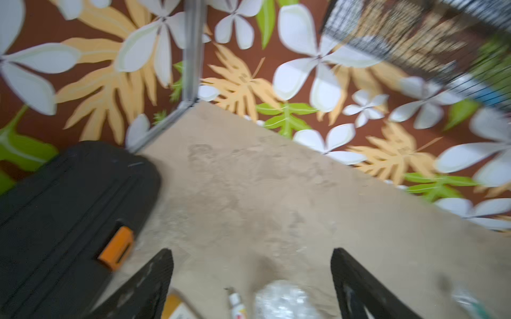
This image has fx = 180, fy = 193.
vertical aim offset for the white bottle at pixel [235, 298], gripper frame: down 19.4 cm
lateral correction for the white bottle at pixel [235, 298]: left
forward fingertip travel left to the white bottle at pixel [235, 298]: 8.0 cm
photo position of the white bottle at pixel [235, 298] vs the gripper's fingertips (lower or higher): lower
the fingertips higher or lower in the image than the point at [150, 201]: lower
